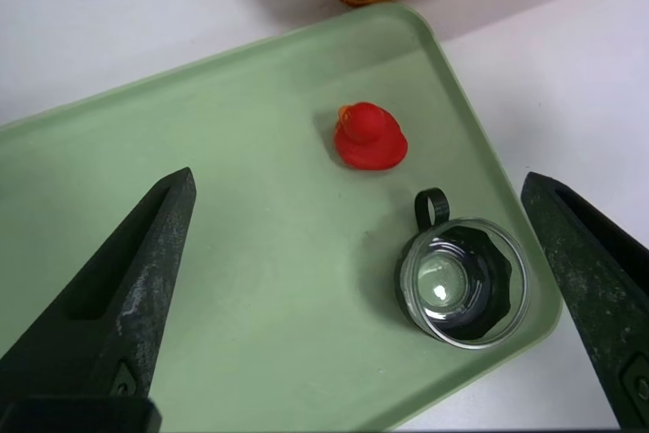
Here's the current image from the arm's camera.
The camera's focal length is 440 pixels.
More than 8.4 cm wide: is that true of the red duck? Return a boolean. Answer: False
So which is further, the red duck or the white desk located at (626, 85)? Answer: The white desk
Tell me how far into the scene the green tray sits, measured from the camera. Answer: Approx. 27.2 cm
